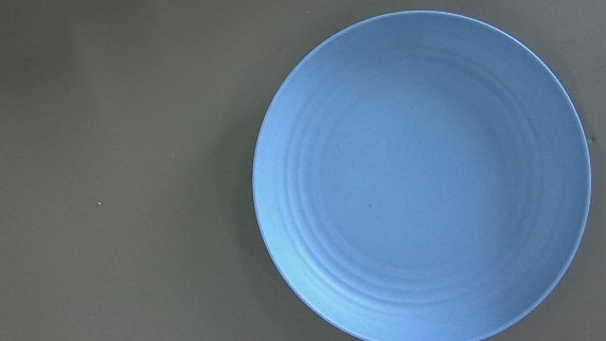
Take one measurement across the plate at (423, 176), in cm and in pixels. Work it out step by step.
Real size ≈ 22.8 cm
Edge pixels: (253, 181), (589, 181)
Size in the image = 589 - 253 = 336 px
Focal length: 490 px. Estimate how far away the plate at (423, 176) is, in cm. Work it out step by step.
Depth = focal length * real size / size in the image = 490 * 22.8 / 336 = 33.2 cm
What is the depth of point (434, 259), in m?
0.345
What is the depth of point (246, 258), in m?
0.351
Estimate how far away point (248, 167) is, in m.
0.353
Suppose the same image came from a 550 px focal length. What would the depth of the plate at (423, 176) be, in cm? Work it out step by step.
Depth = focal length * real size / size in the image = 550 * 22.8 / 336 = 37.3 cm
